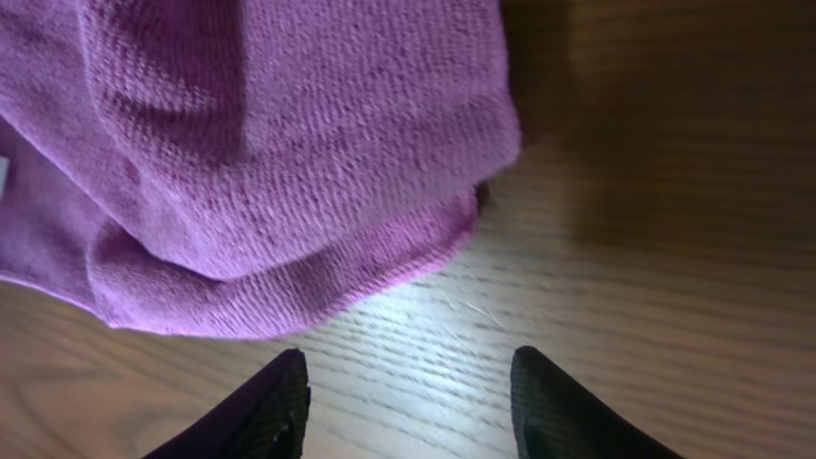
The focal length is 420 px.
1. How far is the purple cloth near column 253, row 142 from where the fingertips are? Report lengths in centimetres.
6.6 cm.
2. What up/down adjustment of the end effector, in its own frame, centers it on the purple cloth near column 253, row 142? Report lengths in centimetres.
Up: 4.9 cm.
